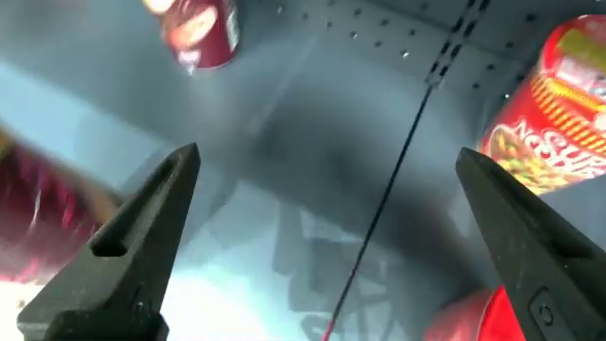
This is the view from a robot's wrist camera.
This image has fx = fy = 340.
depth to the spot at x=60, y=136 = 29.6 cm
straight-line distance the back can located at x=201, y=23 to the spot at x=118, y=147 = 12.7 cm
further back: the back can located at x=201, y=23 or the spot at x=603, y=279 = the back can located at x=201, y=23
the spot at x=92, y=275 depth (from camera) = 7.0 cm
the spot at x=517, y=131 depth value = 23.2 cm
the spot at x=82, y=288 depth value = 6.8 cm
